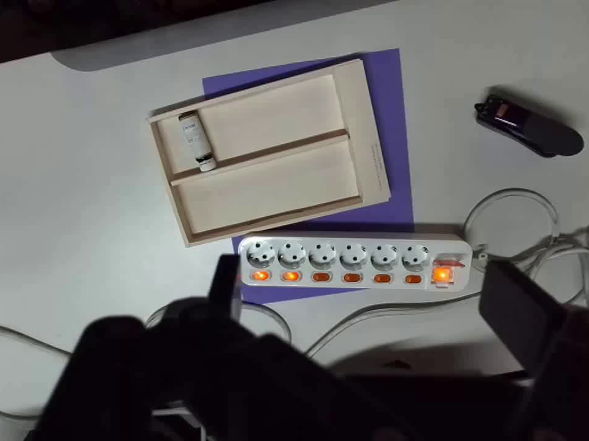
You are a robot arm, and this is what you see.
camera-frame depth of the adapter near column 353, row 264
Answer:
Approx. 24 inches
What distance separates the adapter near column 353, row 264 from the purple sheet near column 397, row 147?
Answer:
Approx. 7 inches
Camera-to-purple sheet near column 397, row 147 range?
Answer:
Approx. 24 inches
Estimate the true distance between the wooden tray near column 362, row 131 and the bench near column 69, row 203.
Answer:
Approx. 16 inches
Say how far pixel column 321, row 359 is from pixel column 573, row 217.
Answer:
Approx. 16 inches
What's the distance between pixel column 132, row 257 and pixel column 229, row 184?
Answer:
Approx. 7 inches
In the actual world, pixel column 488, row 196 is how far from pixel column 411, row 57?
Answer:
Approx. 9 inches
